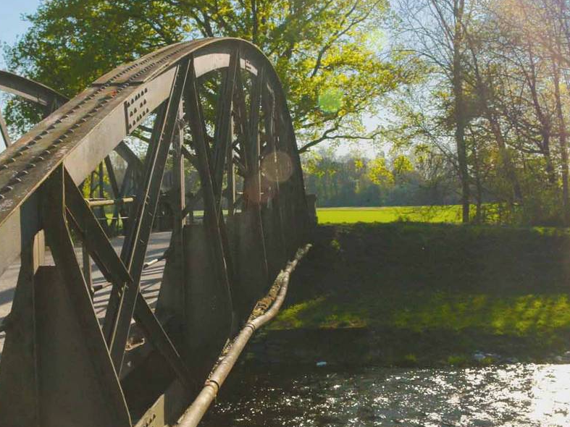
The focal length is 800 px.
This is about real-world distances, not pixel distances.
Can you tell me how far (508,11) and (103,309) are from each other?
65.5 ft

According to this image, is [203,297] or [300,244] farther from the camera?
[300,244]

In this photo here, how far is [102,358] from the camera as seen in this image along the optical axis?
11.9 feet

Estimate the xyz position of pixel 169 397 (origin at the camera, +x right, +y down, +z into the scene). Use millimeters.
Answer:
(-847, 1351, 5885)

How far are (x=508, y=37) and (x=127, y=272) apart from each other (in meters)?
23.1

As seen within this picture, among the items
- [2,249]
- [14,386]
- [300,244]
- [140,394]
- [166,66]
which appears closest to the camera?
[2,249]

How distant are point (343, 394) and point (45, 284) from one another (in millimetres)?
9245

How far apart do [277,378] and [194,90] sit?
8.04 meters

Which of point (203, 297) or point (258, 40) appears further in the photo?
point (258, 40)

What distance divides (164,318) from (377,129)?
23168mm

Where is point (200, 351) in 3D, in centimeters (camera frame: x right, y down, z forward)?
(-83, 134, 781)

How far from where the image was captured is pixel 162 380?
737 cm

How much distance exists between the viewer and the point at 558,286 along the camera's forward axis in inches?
714

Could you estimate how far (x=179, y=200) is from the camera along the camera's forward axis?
6.75 metres

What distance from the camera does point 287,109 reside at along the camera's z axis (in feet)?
41.6

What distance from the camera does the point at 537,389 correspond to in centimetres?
1219

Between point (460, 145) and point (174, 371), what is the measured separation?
2267 cm

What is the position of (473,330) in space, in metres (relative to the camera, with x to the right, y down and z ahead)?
(3.52, 2.19, 15.25)

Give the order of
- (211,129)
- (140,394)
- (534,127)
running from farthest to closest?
(211,129)
(534,127)
(140,394)

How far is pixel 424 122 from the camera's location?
93.9ft

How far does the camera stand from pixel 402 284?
741 inches

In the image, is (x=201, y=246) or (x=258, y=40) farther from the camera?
(x=258, y=40)

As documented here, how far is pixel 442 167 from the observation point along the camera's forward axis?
1131 inches
